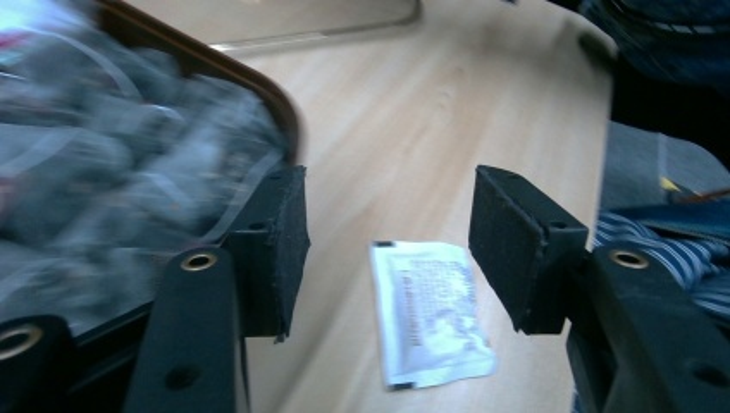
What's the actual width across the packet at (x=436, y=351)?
4.7 centimetres, roughly.
